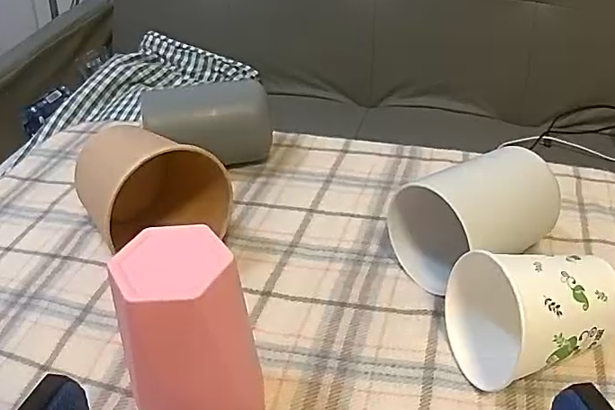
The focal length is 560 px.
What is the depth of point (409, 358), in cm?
29.6
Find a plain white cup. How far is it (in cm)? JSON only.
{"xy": [499, 199], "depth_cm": 31.5}
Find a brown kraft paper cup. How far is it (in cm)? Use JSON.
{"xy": [123, 175], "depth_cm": 30.2}
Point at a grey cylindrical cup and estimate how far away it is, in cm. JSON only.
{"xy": [219, 118], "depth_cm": 42.5}
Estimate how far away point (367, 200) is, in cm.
42.2
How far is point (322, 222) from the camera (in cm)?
40.0
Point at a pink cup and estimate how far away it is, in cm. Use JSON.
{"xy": [184, 322], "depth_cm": 20.4}
